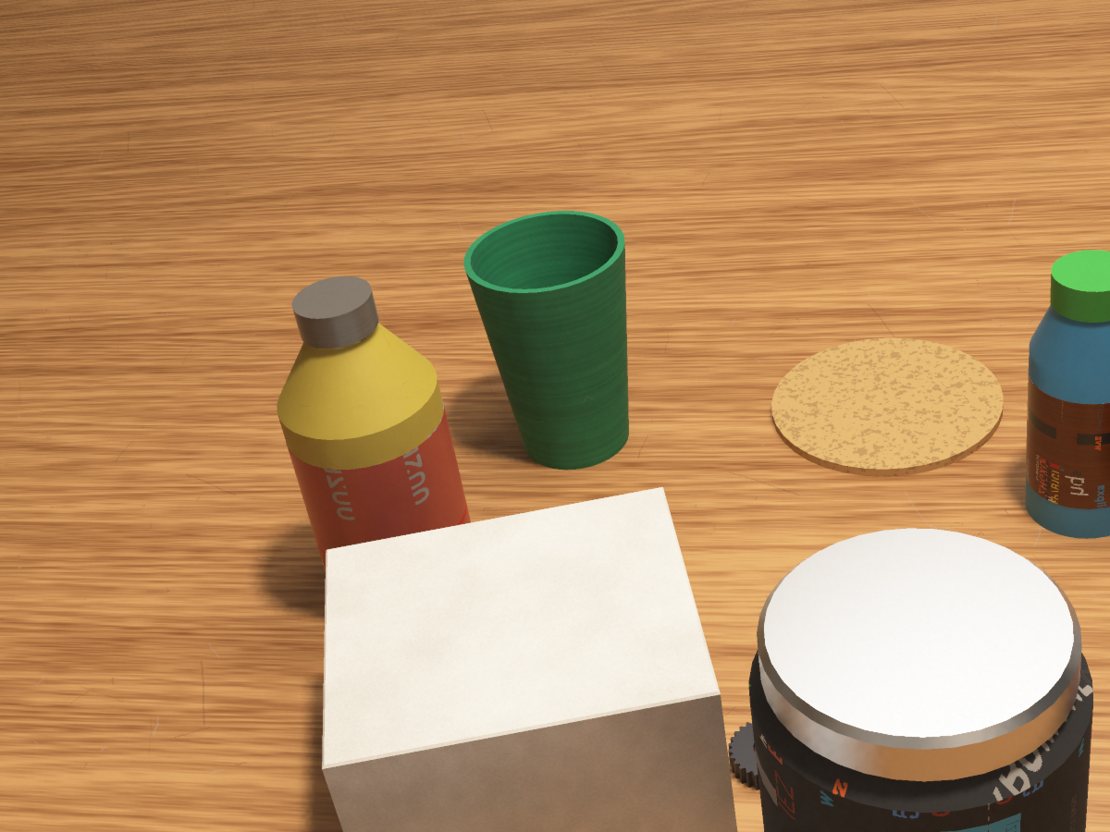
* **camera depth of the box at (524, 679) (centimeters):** 50
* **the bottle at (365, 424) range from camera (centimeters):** 59
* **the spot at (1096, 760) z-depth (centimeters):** 53
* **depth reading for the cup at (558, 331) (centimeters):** 66
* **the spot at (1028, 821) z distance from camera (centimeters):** 39
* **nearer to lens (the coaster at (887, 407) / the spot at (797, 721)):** spot at (797, 721)
